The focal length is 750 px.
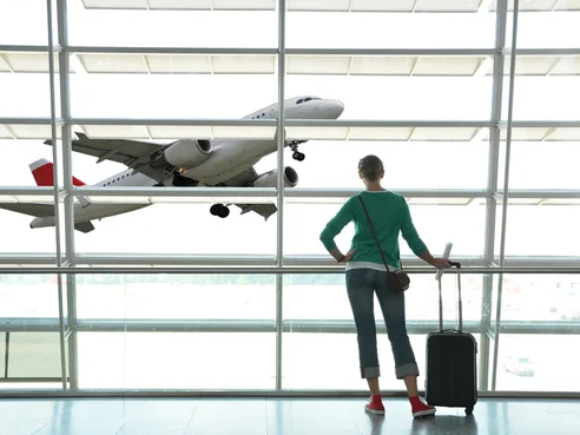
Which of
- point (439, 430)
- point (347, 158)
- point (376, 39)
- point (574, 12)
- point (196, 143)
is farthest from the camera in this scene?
point (347, 158)

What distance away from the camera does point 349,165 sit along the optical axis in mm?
15759

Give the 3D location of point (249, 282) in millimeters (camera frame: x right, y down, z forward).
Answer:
(-199, 316, 3668)

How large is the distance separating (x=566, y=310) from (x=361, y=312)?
119 centimetres

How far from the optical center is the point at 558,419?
308 centimetres

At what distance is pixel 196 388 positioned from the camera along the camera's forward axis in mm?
3559

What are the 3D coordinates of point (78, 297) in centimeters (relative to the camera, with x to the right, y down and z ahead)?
(-104, 39, 367)

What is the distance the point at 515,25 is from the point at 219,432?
3.70m

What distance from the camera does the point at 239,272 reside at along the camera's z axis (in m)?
3.66

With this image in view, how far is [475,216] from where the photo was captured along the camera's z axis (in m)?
6.40

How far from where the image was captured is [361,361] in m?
3.15

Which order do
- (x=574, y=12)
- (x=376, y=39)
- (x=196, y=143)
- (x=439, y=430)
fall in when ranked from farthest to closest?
(x=196, y=143), (x=376, y=39), (x=574, y=12), (x=439, y=430)

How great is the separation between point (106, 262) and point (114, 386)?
274cm

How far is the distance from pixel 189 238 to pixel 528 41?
57.3ft

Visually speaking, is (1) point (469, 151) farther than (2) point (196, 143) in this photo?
No

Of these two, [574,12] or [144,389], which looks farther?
[574,12]

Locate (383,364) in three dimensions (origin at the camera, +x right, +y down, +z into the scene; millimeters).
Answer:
(440, 692, 3543)

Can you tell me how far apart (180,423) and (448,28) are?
15.4ft

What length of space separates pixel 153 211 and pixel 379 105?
1678 cm

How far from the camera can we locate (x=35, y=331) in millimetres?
3634

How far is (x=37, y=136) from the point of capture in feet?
21.1

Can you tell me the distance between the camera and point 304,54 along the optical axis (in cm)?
563

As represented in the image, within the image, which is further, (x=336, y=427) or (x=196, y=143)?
(x=196, y=143)
